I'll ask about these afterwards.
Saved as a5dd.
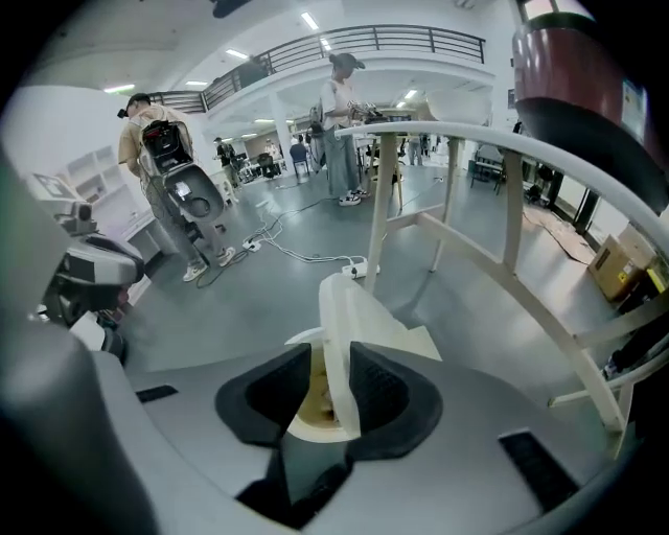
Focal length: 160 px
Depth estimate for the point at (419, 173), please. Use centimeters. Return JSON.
{"estimate_cm": 270}

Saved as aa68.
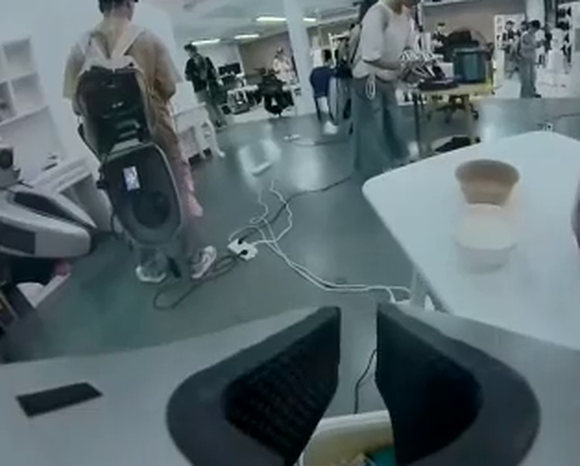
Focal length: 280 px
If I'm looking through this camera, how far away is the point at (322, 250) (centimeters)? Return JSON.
{"estimate_cm": 163}

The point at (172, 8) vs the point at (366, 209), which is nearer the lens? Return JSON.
{"estimate": "point at (366, 209)"}

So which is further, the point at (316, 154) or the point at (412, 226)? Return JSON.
{"estimate": "point at (316, 154)"}

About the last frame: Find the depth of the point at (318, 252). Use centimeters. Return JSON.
{"estimate_cm": 163}

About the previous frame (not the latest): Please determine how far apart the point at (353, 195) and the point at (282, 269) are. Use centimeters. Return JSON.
{"estimate_cm": 124}

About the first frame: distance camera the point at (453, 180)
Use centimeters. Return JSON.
{"estimate_cm": 52}

